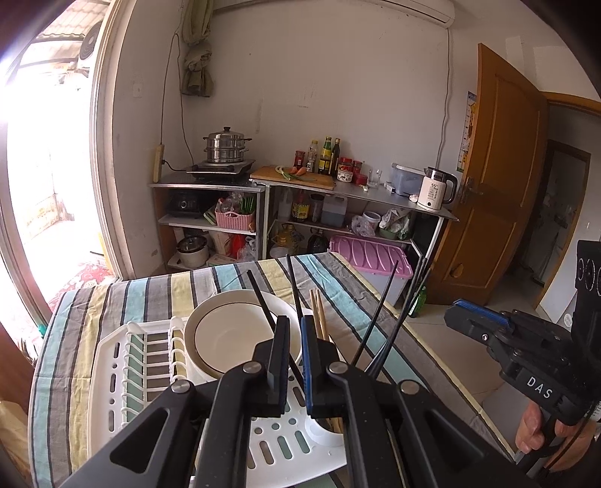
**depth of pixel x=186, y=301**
Roughly 406 millimetres.

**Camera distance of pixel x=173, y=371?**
Roughly 272 millimetres.

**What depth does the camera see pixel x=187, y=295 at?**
Roughly 417 millimetres.

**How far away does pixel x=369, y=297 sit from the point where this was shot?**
Roughly 483 millimetres.

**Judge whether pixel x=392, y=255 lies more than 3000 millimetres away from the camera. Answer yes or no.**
No.

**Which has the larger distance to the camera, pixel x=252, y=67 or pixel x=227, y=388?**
Pixel x=252, y=67.

